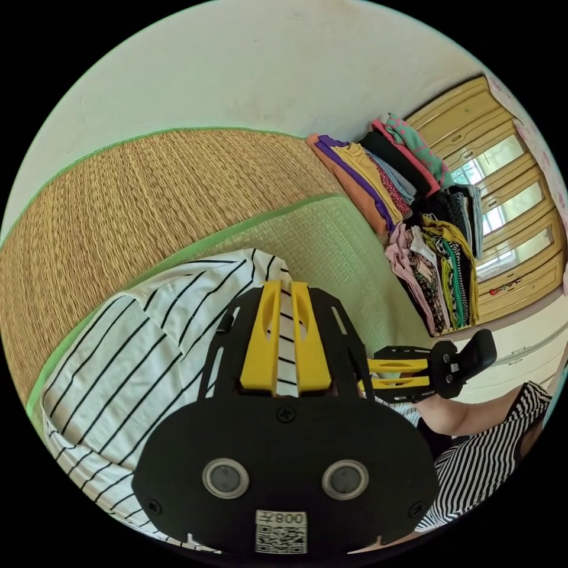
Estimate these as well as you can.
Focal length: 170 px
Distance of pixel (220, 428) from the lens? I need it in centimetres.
4.2 centimetres.
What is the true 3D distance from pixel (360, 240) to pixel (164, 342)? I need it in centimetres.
52.7 centimetres.
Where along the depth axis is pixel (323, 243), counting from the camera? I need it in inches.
14.4 inches.
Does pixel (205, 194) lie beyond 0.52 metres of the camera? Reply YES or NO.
NO.
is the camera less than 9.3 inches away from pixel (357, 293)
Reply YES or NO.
NO.
